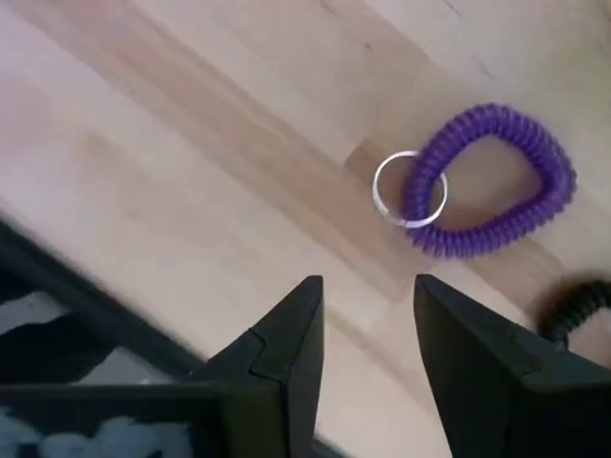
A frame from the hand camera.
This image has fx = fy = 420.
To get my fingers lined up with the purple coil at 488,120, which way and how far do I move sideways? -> 3.6 centimetres to the right
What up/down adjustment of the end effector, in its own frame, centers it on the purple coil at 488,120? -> 4.1 centimetres up
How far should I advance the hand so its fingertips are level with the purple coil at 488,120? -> 3.5 centimetres
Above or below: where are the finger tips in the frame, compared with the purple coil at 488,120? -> below
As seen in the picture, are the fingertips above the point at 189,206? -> no
